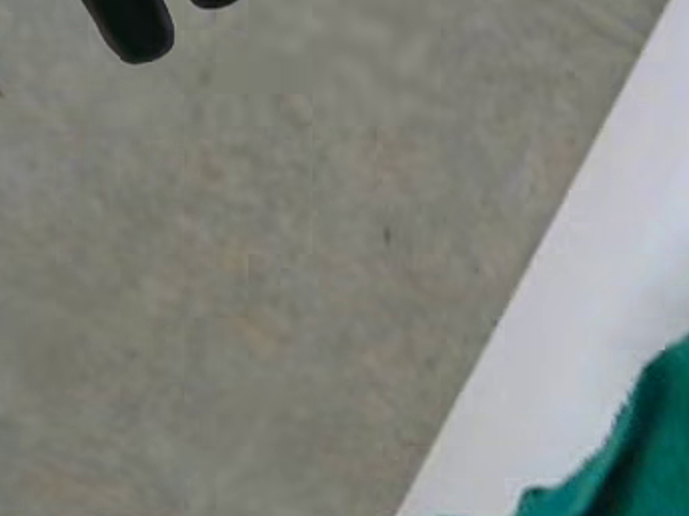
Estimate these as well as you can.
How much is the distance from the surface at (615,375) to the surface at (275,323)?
285mm.
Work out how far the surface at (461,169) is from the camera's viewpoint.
553mm.
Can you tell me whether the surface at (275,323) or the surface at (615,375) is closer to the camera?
The surface at (615,375).
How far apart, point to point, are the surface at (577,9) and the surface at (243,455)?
398mm.
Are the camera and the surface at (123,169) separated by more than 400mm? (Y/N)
Y.
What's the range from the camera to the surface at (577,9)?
539mm.
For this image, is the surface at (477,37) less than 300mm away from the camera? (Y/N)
N.
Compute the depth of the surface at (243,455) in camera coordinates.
578mm.
